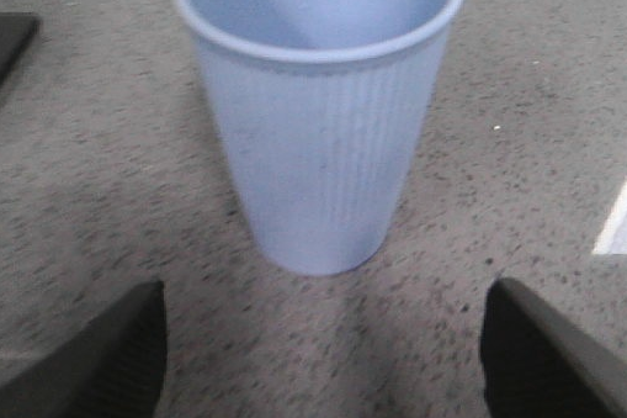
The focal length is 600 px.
How far left or right should I steer the arm to line up with the pale blue ribbed cup at x=318, y=19? Measure in cm.
0.6 cm to the left
Approach-axis distance from fingertips to the pale blue ribbed cup at x=318, y=19, please.
(A) 12.8 cm
(B) 6.7 cm
A
